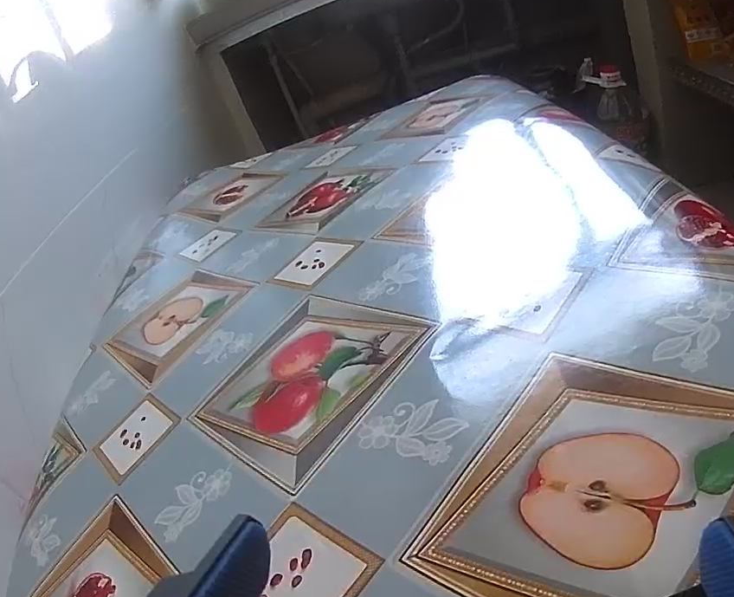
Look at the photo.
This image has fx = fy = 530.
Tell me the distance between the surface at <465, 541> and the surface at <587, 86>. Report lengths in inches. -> 47.8 inches.
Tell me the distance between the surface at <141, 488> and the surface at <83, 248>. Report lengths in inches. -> 16.6 inches.
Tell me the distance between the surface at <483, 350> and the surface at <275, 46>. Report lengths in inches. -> 63.0 inches.
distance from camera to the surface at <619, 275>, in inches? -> 11.4 inches.
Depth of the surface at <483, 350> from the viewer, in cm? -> 28.8 centimeters.
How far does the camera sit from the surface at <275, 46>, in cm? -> 158.8 centimeters.
